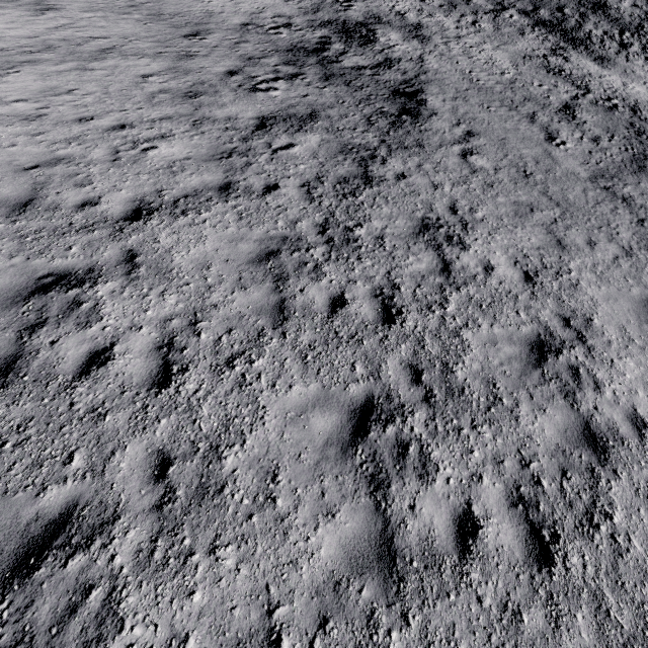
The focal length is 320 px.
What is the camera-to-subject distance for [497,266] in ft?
26.2

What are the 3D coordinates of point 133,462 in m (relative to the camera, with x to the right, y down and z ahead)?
(-2.47, 1.79, 4.19)

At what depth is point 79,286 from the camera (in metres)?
5.70

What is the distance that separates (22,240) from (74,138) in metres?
4.11

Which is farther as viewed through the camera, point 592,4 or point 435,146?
point 592,4

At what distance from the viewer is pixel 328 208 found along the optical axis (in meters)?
8.37

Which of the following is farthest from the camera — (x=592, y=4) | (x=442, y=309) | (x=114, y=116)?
(x=592, y=4)

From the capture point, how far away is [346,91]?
44.4 feet

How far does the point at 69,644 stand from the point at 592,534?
252 inches

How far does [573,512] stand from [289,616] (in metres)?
4.18

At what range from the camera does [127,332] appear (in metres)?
5.30

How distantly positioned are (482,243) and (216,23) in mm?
18125

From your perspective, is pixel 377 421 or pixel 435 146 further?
pixel 435 146

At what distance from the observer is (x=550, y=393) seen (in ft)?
19.4

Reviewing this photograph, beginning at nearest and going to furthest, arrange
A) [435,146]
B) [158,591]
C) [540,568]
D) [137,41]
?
[158,591] < [540,568] < [435,146] < [137,41]

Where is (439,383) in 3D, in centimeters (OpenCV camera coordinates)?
(203, 104, 566)

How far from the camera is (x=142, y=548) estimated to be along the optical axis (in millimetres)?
3684

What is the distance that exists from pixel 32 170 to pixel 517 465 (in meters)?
11.4

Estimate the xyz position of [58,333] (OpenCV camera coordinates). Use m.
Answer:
(-4.18, 0.15, 5.10)

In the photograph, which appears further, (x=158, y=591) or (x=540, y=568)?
(x=540, y=568)

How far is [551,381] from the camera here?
6.08 m

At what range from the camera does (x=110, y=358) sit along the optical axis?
196 inches

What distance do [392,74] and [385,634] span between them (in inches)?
774
